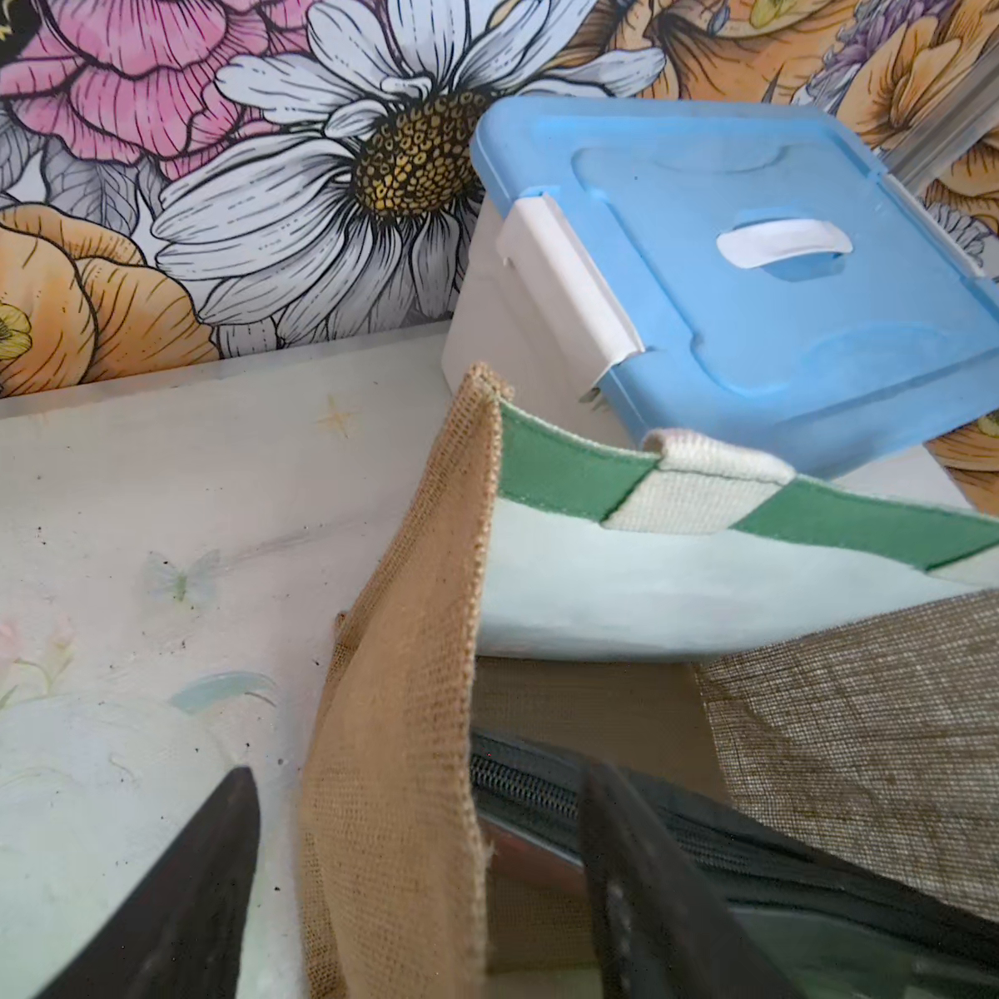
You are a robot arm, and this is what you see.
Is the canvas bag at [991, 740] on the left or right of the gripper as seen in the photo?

right

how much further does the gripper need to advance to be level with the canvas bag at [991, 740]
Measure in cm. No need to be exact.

10 centimetres

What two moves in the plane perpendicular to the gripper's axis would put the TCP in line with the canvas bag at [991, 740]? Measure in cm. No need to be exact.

right 24 centimetres / down 11 centimetres

